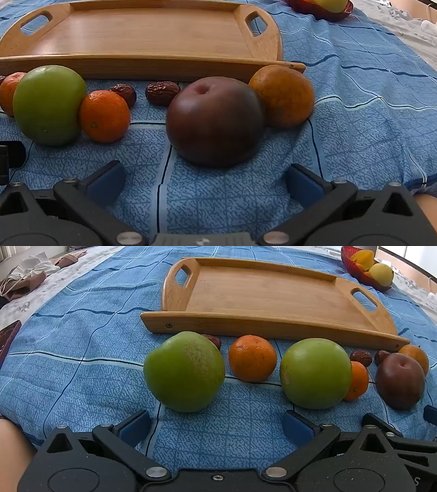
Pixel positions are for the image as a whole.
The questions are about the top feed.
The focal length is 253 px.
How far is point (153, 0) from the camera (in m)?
0.42
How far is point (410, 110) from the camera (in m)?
0.21
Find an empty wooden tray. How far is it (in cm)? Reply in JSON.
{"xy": [139, 39], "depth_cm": 30.3}
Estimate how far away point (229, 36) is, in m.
0.33
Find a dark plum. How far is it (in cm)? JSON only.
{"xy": [215, 122], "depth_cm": 13.9}
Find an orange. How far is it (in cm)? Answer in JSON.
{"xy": [283, 96], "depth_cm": 16.7}
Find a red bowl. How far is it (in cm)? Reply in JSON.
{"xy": [315, 2], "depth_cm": 51.4}
